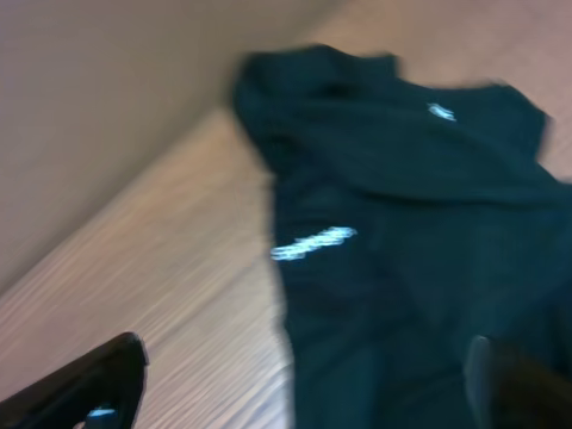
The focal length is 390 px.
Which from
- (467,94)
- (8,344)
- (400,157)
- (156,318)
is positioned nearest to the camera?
(400,157)

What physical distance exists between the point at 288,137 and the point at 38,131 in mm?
209

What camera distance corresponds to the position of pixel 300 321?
28.3 centimetres

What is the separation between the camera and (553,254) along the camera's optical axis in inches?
9.34

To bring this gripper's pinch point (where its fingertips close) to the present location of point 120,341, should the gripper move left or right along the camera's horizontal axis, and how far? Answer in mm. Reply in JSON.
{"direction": "left", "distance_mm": 41}

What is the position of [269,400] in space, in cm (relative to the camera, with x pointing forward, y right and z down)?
(27.6, -1.1, 13.3)

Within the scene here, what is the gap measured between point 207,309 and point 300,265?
8.9 cm

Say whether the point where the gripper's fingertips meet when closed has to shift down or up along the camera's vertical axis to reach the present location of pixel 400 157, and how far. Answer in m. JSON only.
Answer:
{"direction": "up", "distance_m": 0.077}

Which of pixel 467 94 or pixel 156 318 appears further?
pixel 156 318

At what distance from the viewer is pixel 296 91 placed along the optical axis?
340mm

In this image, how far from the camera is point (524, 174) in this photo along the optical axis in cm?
25.9

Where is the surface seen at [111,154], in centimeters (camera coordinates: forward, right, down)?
(39.0, -17.2, -6.0)

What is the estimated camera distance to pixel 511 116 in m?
0.289

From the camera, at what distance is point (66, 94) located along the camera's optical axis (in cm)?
32.3

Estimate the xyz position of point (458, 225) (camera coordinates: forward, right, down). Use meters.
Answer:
(0.259, 0.118, 0.008)

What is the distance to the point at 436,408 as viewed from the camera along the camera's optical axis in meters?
0.232

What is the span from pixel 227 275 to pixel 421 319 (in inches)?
6.33

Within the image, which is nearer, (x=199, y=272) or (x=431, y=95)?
(x=431, y=95)

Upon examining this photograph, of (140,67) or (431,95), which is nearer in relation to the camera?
(431,95)

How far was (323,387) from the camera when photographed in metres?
0.259

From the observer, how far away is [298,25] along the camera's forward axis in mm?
421

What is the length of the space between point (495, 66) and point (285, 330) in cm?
28.0

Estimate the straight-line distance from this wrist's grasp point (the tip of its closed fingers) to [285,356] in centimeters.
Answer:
20.3

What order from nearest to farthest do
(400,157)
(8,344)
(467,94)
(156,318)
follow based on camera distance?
(400,157), (467,94), (156,318), (8,344)

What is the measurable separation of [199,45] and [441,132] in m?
0.236

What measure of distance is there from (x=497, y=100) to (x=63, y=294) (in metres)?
0.431

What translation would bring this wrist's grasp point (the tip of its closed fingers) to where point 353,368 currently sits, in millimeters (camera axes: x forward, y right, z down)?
(162, 41, 69)
